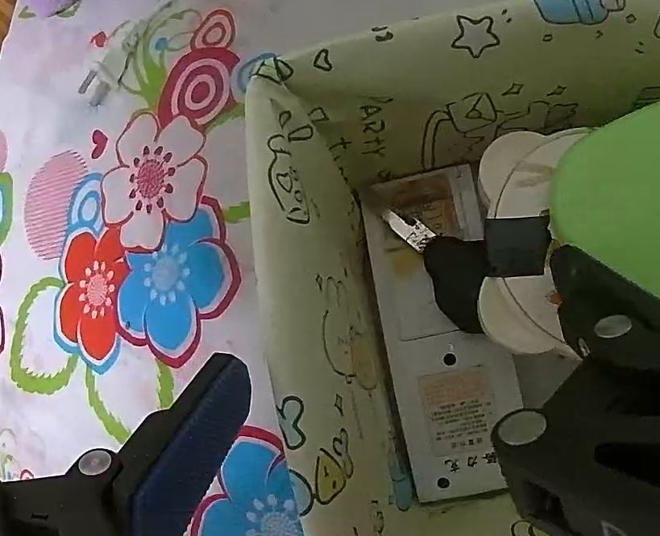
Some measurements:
Estimate depth: the spot at pixel (259, 72). Answer in centimetres. Reply in plain English.
Answer:
Close to 12.5 cm.
What's the camera's distance to the spot at pixel (351, 292)? Answer in centimetres. Reply in plain English.
Answer:
15.8 cm, roughly.
Let me know the depth of the spot at pixel (101, 222). Answer in centimetres. Reply in plain English.
Answer:
It's about 25.0 cm away.
Is the spot at pixel (525, 294) or is the spot at pixel (270, 415) the farther one from the camera? Reply in plain English.
Answer:
That would be the spot at pixel (270, 415).
